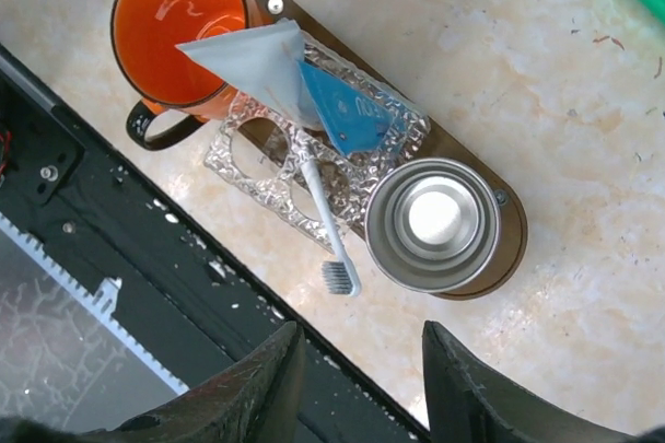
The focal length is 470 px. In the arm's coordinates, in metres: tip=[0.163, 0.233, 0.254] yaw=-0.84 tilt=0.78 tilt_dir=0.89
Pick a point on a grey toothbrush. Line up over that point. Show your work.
Grey toothbrush: pixel (341, 278)
Where the gripper would land: (401, 278)
Gap right in the image: about -0.029 m
Gap up in the image: about 0.004 m
Image right, in the arm's axes = (cos(yaw), sin(yaw)) = (cos(-0.84), sin(-0.84)) = (0.667, -0.745)
Image up, in the arm's axes = (-sin(yaw), cos(yaw)) = (0.745, 0.667)
Move = gap right * image right + gap up * image up = -0.029 * (0.667, -0.745) + 0.004 * (0.745, 0.667) = (-0.016, 0.024) m
Target = tip + move = (0.163, 0.233) + (-0.016, 0.024) = (0.147, 0.257) m
Length of the move = sqrt((-0.016)^2 + 0.024^2) = 0.029 m
Lined up before moving (within 0.02 m)? 0.029 >= 0.02, so no
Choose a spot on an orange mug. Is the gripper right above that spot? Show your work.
Orange mug: pixel (154, 24)
Where the gripper would land: (401, 278)
Gap right in the image: about -0.160 m
Gap up in the image: about 0.158 m
Image right, in the arm's axes = (cos(yaw), sin(yaw)) = (cos(-0.84), sin(-0.84)) = (0.667, -0.745)
Image up, in the arm's axes = (-sin(yaw), cos(yaw)) = (0.745, 0.667)
Move = gap right * image right + gap up * image up = -0.160 * (0.667, -0.745) + 0.158 * (0.745, 0.667) = (0.011, 0.225) m
Target = tip + move = (0.163, 0.233) + (0.011, 0.225) = (0.174, 0.458) m
Length of the move = sqrt(0.011^2 + 0.225^2) = 0.225 m
Lined up (within 0.02 m)? 0.225 >= 0.02, so no
